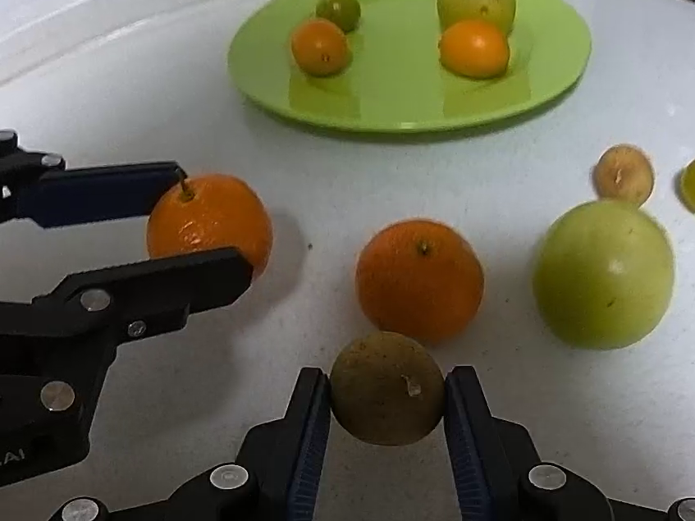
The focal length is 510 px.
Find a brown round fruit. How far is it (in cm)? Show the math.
Location: (386, 378)
Opposite edges: (387, 332), (387, 445)
Size in pixels = 445 - 332 = 113 px
Physical size ≈ 2.6 cm
Distance from the camera = focal length * physical size / size in pixels = 510 * 2.6 / 113 = 11.7 cm
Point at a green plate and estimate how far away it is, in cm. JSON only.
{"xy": [395, 86], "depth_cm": 26.4}
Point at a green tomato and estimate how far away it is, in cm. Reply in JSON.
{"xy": [605, 275], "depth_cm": 13.9}
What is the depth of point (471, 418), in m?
0.095
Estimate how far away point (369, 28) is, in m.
0.313
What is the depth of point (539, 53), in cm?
26.6
